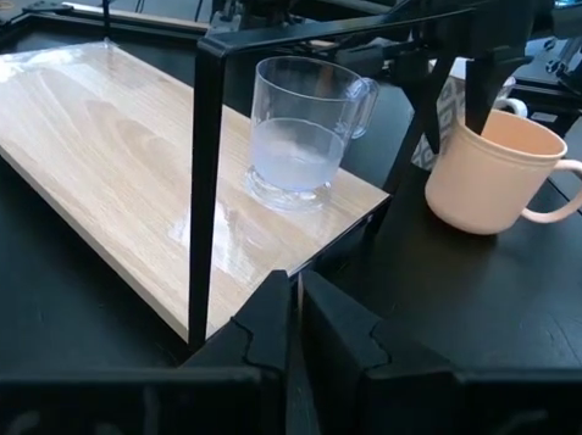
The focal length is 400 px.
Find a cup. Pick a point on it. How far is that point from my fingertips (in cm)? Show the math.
Where the fingertips would meet: at (294, 291), depth ~ 11.0 cm
Cup: at (494, 167), depth ~ 30.1 cm
Ahead = object depth - fingertip depth = 30.1 - 11.0 = 19.1 cm
Right of the fingertips ~ 17.1 cm
Down from the fingertips ~ -6.1 cm
Total distance = sqrt(ahead**2 + right**2 + down**2) = sqrt(19.1**2 + 17.1**2 + (-6.1)**2) = 26.4 cm
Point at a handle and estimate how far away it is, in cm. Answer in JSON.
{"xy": [565, 165], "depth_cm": 29.9}
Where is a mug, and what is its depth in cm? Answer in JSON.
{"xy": [452, 101], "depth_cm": 36.6}
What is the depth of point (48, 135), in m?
0.313
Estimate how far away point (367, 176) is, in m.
0.430
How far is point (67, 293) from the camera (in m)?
0.263
